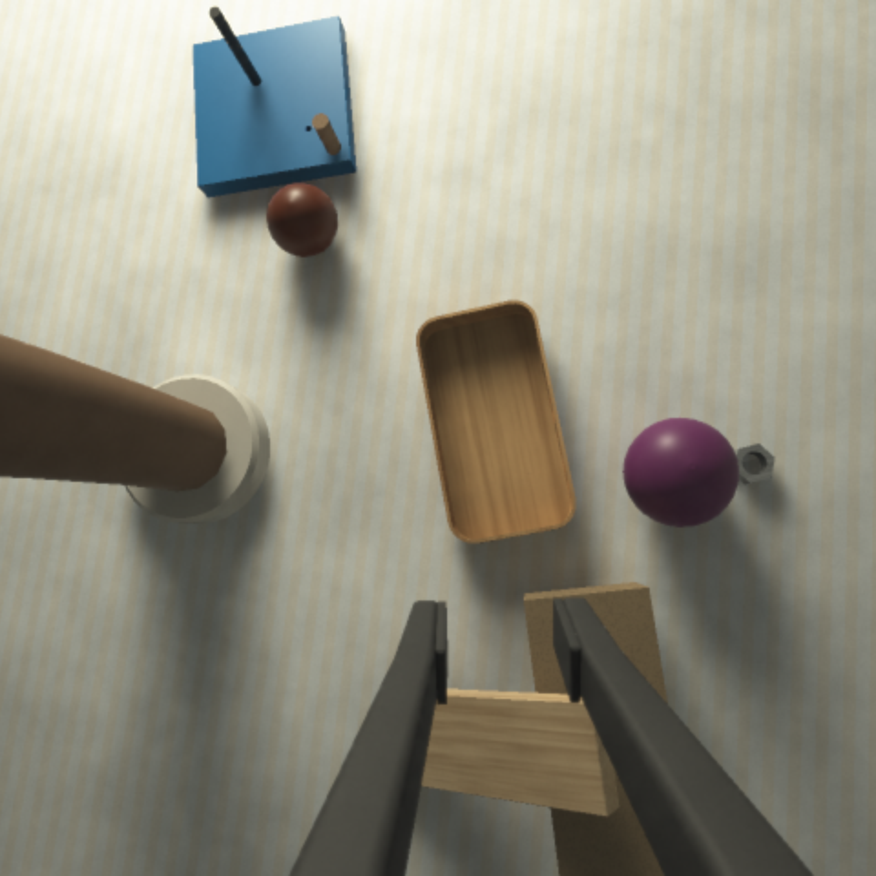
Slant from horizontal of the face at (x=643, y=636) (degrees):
0
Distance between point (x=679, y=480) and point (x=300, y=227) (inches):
10
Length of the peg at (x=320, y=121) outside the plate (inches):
1
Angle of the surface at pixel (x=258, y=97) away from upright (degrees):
90
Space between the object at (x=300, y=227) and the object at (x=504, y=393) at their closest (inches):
3
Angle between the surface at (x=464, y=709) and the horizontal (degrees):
31
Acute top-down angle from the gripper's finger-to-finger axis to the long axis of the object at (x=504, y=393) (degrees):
81
